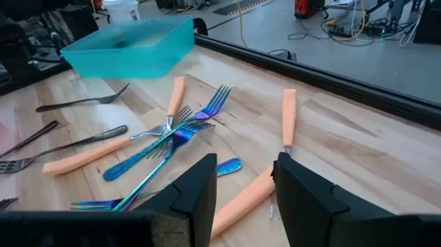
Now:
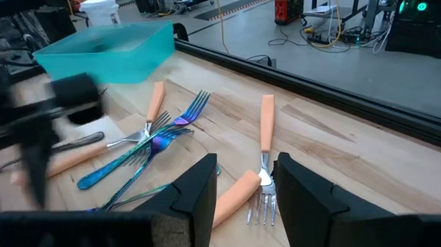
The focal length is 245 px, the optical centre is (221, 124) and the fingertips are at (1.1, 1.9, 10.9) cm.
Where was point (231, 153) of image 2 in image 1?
[253, 148]
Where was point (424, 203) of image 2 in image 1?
out of view
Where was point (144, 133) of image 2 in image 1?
[165, 127]
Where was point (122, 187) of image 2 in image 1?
[146, 179]
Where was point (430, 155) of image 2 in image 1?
out of view
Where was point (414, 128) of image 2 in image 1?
out of view
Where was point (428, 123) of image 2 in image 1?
out of view
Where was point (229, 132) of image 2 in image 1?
[251, 127]
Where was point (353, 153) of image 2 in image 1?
[380, 149]
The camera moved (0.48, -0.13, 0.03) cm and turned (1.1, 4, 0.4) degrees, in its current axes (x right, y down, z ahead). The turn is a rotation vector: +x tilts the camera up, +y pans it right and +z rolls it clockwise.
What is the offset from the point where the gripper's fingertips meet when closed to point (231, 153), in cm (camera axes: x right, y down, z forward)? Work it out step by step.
Match in image 1: (253, 148)
Lens distortion: small
With the camera's turn undone = (253, 148) rotated by (-1.1, -4, -0.4) degrees = (236, 152)
Shift in x = 236 - 231 = 5 px, too small to triangulate
Depth by eye ~ 28.9 cm
Right of the camera = (x - centre x) * depth / focal length = (231 - 221) * 28.9 / 245 = 1.2 cm
Down from the camera = (y - centre y) * depth / focal length = (153 - 124) * 28.9 / 245 = 3.4 cm
Offset = (right, down, depth) - fingertips = (1.2, 3.4, 28.9) - (1.1, 1.9, 10.9) = (0.1, 1.5, 18.0) cm
Is that point where the fingertips would close? no
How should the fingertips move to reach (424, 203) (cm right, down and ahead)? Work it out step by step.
Match in image 1: out of view, so can't triangulate
Depth by eye ~ 20.8 cm
Right of the camera ~ 17.5 cm
Down from the camera ~ 6.8 cm
Offset = (right, down, depth) - fingertips = (17.5, 6.8, 20.8) - (1.1, 1.9, 10.9) = (16.4, 4.9, 9.9) cm
Is that point where the fingertips would close? no
